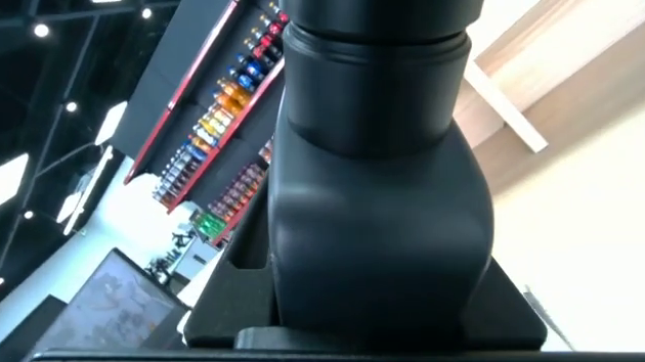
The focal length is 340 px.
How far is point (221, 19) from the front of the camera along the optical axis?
6.200 feet

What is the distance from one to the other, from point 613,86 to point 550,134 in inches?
3.31

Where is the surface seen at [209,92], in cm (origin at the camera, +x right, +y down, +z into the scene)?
(-74.4, -58.2, 219.0)

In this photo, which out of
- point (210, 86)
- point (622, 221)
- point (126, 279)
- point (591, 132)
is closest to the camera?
point (622, 221)

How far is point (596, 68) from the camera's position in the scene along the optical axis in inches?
17.62

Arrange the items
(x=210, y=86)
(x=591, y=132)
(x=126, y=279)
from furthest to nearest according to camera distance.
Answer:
(x=210, y=86) → (x=126, y=279) → (x=591, y=132)

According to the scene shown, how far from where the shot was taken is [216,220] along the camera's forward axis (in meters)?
2.46

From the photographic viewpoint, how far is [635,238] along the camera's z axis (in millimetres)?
299

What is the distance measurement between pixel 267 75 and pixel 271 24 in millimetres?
289

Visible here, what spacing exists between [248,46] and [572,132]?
6.223 ft

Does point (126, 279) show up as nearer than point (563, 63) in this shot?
No

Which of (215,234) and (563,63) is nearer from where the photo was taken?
(563,63)

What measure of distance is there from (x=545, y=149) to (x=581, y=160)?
56mm

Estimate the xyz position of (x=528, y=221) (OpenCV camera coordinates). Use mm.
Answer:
(247, 49, 399)

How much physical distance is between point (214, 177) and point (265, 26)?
3.915 feet

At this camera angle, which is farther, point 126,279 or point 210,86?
point 210,86

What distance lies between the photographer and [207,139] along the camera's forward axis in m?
2.22

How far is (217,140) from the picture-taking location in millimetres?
2223

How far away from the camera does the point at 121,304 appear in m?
0.69

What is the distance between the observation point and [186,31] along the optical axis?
2.11m

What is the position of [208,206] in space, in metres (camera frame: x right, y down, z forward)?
(-0.827, 0.183, 2.410)

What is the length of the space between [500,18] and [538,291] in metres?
0.29

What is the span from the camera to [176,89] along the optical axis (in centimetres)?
205.8
